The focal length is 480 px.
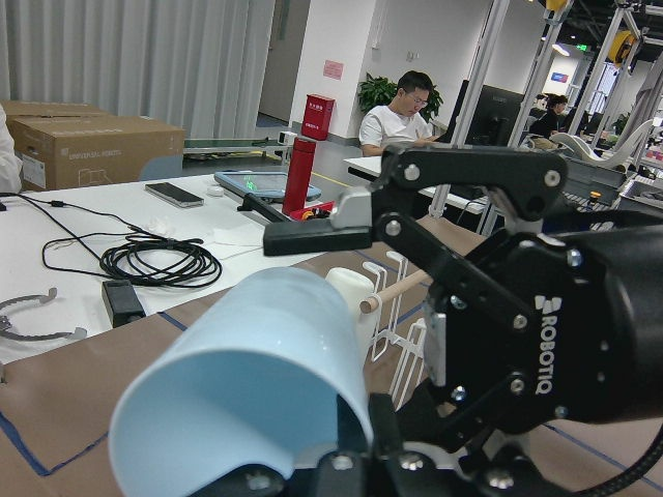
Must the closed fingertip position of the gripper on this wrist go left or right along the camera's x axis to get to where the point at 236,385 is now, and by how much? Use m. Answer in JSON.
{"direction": "left", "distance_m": 0.050}

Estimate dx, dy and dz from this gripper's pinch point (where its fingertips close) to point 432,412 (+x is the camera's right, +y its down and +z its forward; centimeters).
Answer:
(2.7, 0.7, 3.2)

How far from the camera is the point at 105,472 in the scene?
441 millimetres

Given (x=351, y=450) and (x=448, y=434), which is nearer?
(x=351, y=450)

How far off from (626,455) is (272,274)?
2.119ft

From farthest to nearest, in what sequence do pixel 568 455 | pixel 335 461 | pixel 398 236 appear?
pixel 568 455 → pixel 398 236 → pixel 335 461

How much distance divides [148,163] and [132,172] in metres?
0.14

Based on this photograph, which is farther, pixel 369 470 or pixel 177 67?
pixel 177 67

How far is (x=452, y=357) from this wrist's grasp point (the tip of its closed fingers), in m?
0.04

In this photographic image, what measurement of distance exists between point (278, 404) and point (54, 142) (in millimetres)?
2794

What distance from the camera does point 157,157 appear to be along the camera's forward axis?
3.15 m

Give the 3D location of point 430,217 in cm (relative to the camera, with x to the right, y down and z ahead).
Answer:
(28.0, -9.5, 139.5)

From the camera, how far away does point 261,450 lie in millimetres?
174

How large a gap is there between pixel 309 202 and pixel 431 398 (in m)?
1.30

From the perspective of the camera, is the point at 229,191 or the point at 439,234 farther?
the point at 229,191

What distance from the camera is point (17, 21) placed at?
2.93 m

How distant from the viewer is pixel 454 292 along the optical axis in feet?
0.55

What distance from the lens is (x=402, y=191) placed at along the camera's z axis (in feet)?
0.53

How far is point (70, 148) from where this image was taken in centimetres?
258.3

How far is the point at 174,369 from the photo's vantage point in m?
0.16

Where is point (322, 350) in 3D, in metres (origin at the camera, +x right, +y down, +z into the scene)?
(-0.003, 0.030, 0.144)

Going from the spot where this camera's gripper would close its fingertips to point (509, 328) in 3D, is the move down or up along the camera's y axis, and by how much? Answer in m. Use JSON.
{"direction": "up", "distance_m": 0.029}

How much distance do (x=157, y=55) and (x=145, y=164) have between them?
1.21 m

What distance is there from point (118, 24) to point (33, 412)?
3.67 meters

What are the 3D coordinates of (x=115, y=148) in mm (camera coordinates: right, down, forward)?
(-1291, -603, 2838)

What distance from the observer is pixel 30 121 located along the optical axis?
8.731ft

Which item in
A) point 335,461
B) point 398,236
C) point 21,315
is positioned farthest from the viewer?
point 21,315
